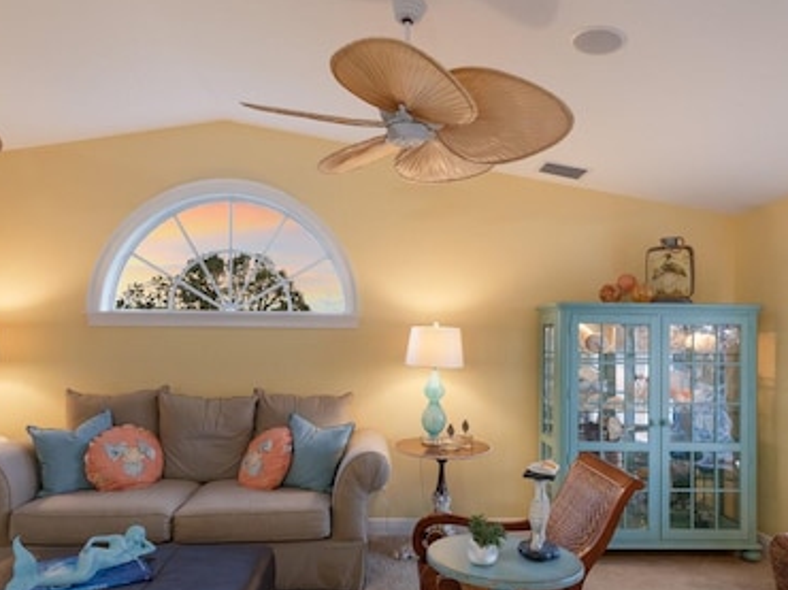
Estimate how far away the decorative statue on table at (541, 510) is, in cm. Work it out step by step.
Opposite edges: (541, 459), (537, 561)
True span ≈ 35.8 cm
Span in the image = √((541 − 537)² + (561 − 459)²) = 102 px
Focal length ≈ 620 px
Distance = focal length × true span / span in the image = 620 × 35.8 / 102 = 217.6 cm
